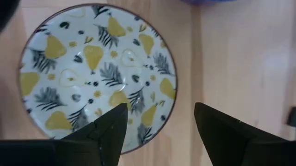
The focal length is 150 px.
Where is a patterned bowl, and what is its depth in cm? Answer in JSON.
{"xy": [97, 74], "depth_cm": 16.3}
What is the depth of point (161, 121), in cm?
12.8
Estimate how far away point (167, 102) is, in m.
0.129
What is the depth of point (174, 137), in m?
0.187
